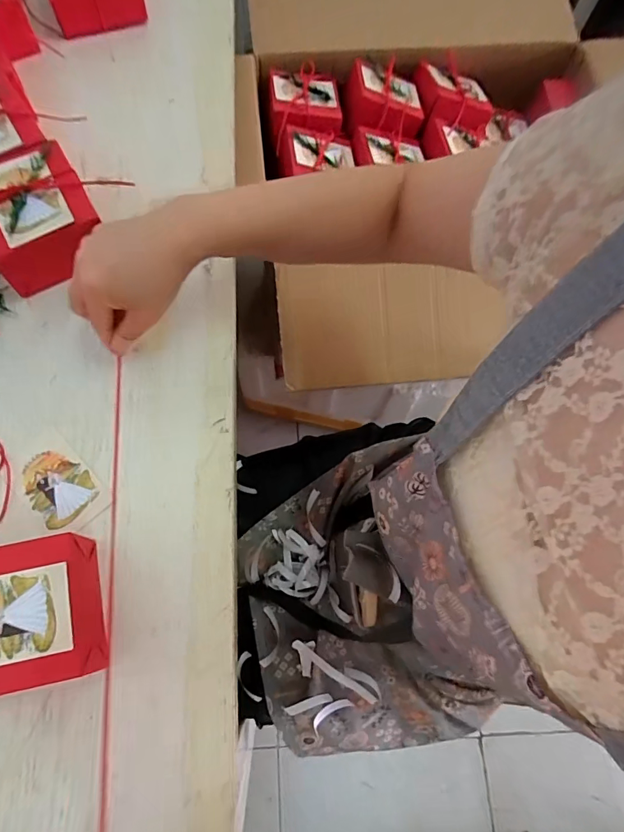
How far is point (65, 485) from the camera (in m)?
0.37
